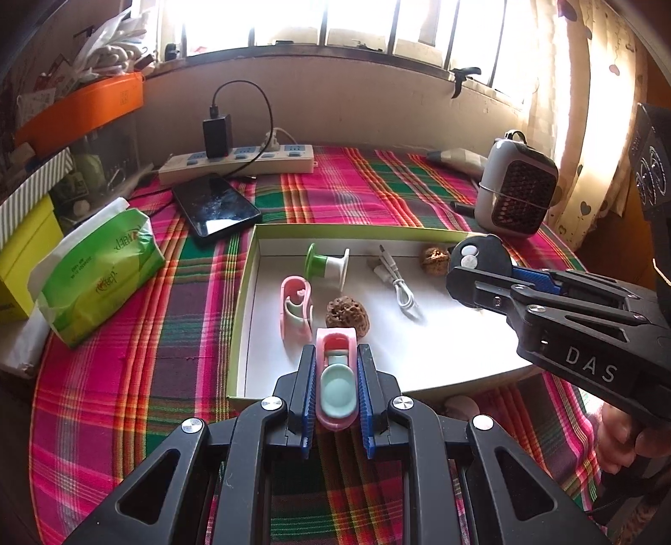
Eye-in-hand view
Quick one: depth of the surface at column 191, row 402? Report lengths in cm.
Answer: Maybe 13 centimeters.
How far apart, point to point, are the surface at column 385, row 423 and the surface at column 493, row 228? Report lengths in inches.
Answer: Roughly 13 inches in a straight line.
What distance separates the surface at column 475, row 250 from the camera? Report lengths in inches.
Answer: 6 inches.
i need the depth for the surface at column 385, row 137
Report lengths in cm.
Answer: 52 centimeters or so.
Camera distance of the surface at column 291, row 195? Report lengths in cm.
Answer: The camera is 32 centimeters from the surface at column 291, row 195.
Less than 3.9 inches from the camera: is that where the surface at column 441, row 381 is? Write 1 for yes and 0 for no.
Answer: 0
